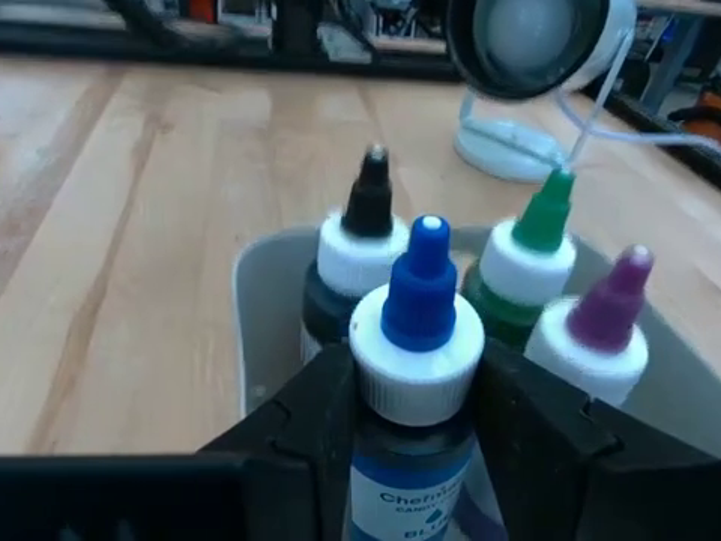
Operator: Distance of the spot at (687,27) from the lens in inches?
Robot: 99.5 in.
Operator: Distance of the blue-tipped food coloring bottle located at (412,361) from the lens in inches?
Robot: 3.6 in.
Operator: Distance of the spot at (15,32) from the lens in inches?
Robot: 19.2 in.
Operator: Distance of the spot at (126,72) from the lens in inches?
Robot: 19.2 in.
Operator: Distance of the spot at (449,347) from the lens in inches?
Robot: 3.6 in.
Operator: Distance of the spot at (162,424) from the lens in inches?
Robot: 7.7 in.
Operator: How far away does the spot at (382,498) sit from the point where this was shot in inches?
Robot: 4.1 in.
